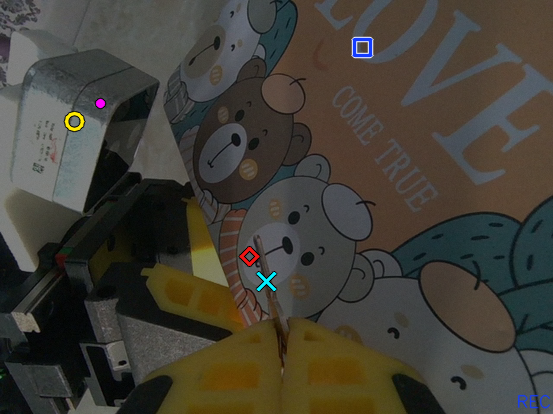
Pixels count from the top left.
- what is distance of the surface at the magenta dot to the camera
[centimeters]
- Around 8.6 cm
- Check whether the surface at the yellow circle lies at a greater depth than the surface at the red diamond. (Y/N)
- N
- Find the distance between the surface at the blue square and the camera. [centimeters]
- Around 10.0 cm
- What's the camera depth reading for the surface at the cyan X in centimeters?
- Around 10.2 cm
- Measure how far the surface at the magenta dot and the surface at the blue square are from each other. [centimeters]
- Around 7.5 cm
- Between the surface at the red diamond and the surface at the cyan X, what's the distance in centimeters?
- Around 1.5 cm
